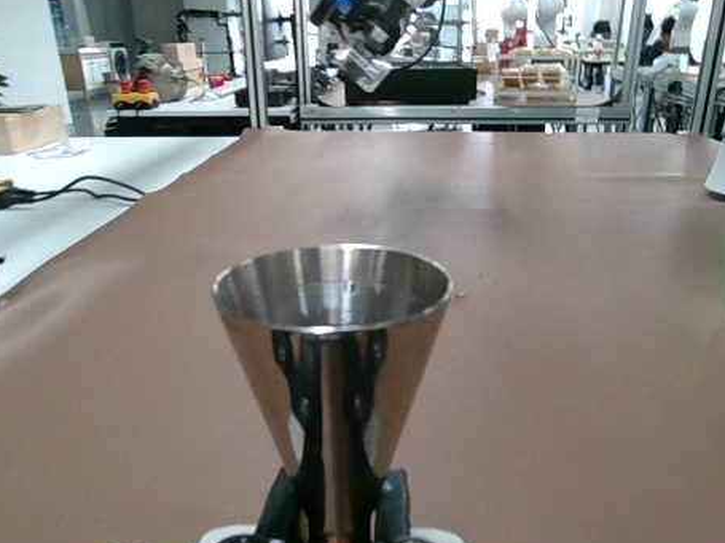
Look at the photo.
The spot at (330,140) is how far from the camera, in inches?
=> It's roughly 61.7 inches from the lens.
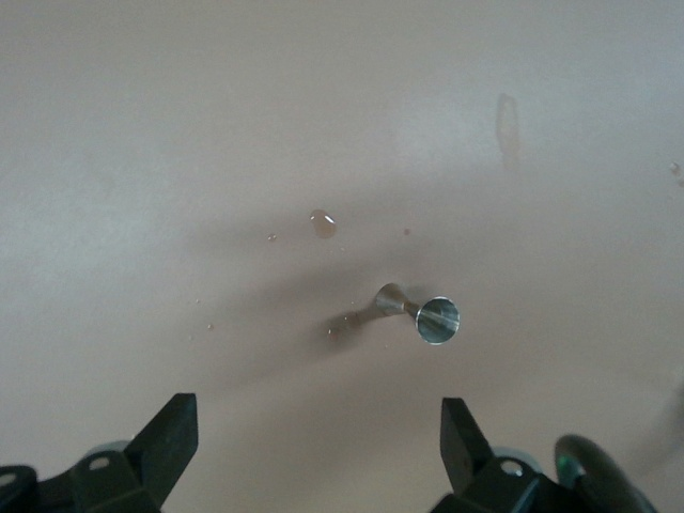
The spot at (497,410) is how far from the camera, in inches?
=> It's roughly 23.1 inches from the lens.
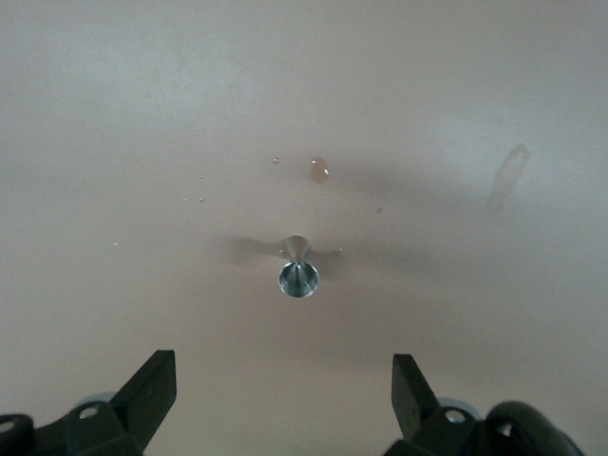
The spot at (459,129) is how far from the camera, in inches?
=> It's roughly 20.5 inches from the lens.
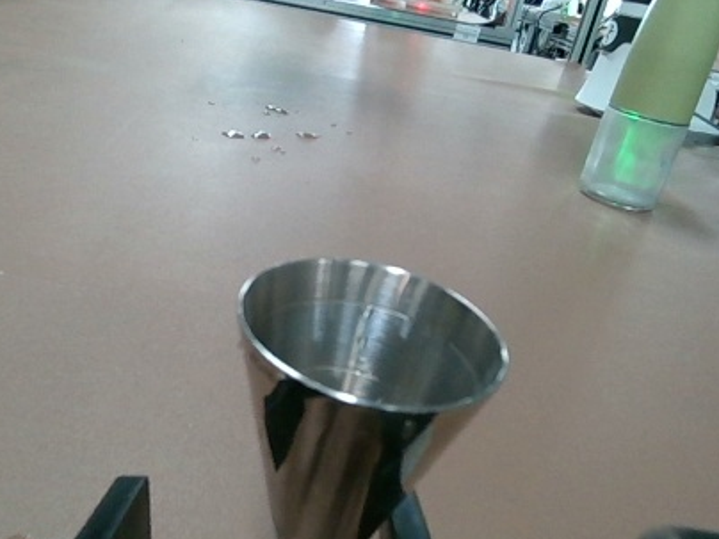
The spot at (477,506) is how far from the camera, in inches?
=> It's roughly 10.2 inches from the lens.
